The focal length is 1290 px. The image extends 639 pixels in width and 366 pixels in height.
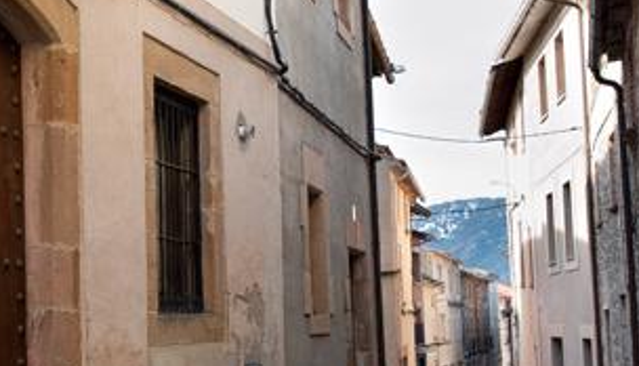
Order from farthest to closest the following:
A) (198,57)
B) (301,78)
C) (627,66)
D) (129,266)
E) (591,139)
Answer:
(591,139) > (627,66) > (301,78) > (198,57) > (129,266)

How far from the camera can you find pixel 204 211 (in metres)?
8.43

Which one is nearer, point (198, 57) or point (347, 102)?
point (198, 57)

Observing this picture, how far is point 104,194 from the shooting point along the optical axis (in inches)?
261

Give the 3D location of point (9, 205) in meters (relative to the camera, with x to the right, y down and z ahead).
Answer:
(-1.48, 0.10, 6.03)

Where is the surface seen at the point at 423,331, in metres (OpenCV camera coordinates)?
(3.18, 4.58, 40.17)

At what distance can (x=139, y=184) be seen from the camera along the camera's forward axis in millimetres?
7122

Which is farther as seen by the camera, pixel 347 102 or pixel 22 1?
pixel 347 102

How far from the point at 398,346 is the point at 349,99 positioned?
400 inches

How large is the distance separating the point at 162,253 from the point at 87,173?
1.44m

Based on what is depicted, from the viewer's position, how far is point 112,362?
6562mm

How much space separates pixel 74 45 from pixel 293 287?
4.55 metres

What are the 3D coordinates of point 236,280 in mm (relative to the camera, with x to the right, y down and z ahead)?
(-570, 672, 8828)

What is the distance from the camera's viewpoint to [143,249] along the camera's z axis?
7123mm

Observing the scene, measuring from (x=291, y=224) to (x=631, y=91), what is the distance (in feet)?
13.9

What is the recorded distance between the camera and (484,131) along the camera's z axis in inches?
1143

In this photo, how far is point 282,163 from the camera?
34.0 ft

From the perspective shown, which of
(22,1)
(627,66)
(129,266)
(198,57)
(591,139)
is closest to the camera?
(22,1)

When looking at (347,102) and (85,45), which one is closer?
(85,45)

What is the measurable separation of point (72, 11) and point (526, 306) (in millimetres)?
21557

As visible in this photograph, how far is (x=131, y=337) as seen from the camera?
22.4 feet

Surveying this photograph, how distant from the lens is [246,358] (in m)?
8.89

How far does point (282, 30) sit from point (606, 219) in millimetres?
7222
